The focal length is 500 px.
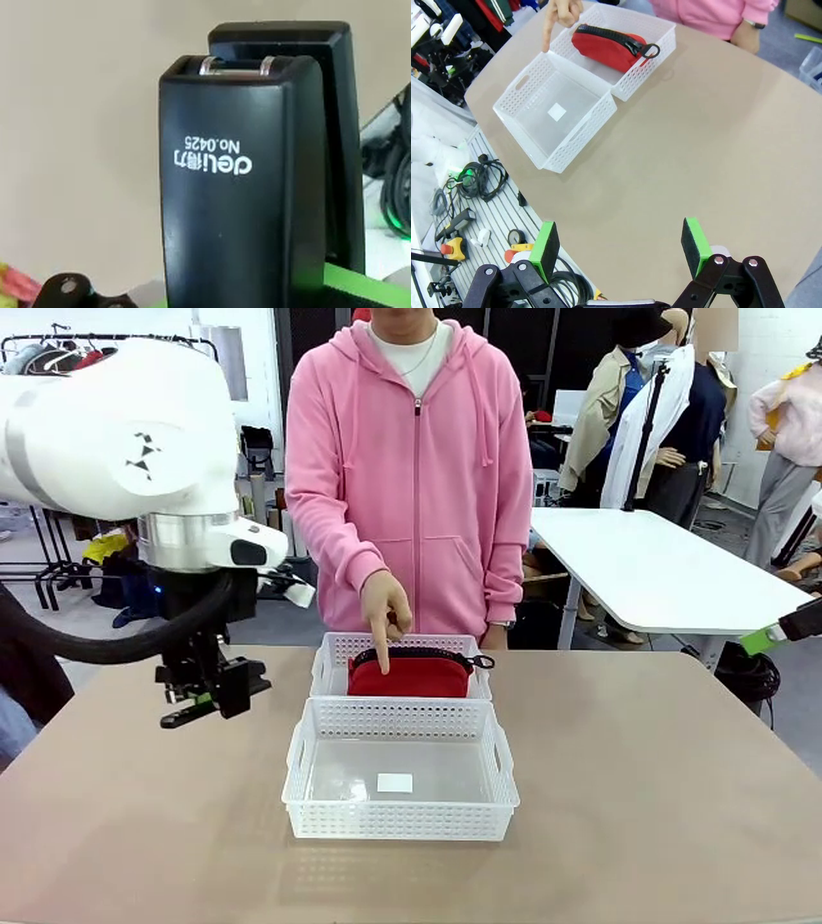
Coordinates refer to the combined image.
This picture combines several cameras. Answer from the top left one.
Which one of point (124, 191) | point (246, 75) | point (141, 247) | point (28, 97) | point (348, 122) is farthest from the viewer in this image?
point (141, 247)

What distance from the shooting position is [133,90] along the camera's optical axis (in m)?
0.351

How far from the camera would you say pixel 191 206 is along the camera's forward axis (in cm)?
9.3

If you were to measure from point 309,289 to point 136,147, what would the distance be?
0.288 m

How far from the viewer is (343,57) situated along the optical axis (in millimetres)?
104

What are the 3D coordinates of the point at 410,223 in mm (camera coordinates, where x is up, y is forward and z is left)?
(-81, 525, -226)

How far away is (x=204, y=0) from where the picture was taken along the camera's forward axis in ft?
1.015

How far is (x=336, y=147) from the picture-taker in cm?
11.4

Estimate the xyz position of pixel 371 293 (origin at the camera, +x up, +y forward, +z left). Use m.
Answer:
(-0.033, 0.110, -0.038)

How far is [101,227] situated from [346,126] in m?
0.349

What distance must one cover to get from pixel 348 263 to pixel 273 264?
46 mm

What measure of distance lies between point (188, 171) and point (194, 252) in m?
0.016

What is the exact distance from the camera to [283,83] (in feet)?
0.275

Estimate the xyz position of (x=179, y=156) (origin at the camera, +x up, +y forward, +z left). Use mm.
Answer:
(-1, 92, 5)

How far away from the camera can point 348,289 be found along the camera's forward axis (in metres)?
0.112

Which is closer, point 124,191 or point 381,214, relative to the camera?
point 124,191

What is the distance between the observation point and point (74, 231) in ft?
1.439

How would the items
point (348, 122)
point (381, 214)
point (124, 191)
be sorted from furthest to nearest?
1. point (381, 214)
2. point (124, 191)
3. point (348, 122)

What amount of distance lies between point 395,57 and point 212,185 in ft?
0.890

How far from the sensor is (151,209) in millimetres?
414

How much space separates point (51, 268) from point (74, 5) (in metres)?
0.270

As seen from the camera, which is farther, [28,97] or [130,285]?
[130,285]

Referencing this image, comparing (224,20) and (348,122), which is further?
(224,20)
